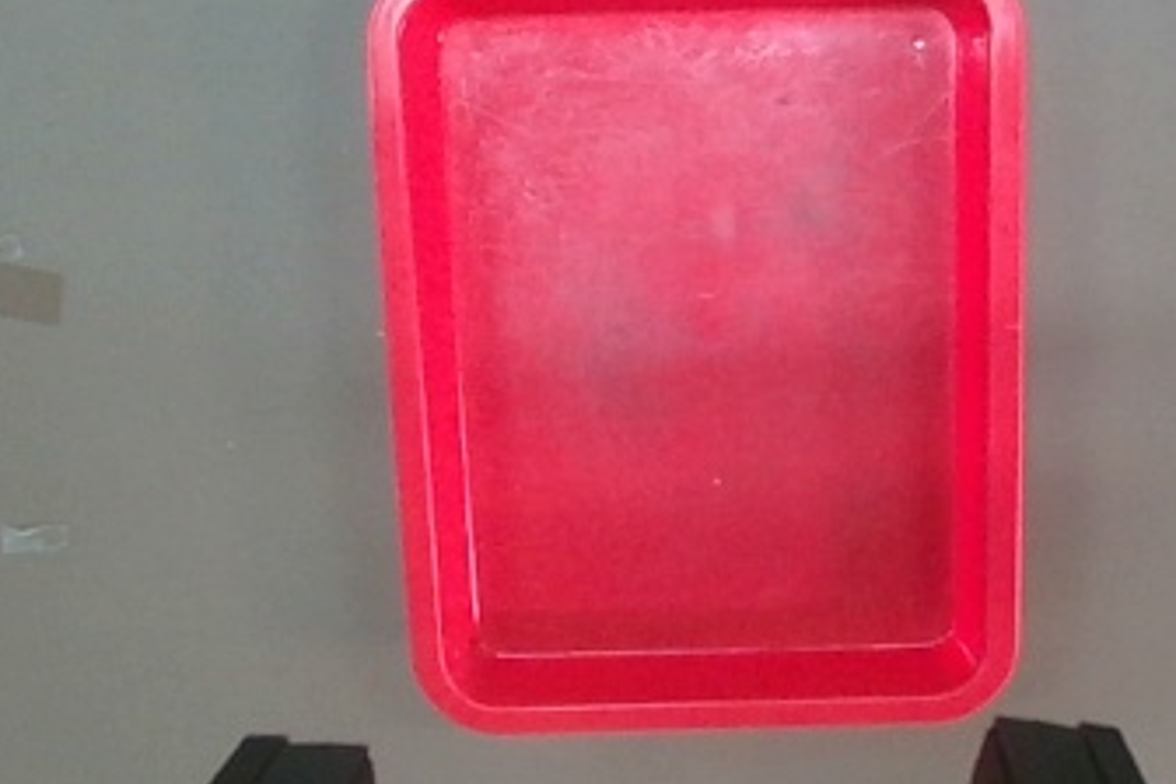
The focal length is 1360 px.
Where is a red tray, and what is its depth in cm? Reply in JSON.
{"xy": [701, 190], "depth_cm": 57.8}
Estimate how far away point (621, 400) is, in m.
0.594
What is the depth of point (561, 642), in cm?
61.3
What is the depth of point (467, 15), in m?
0.561
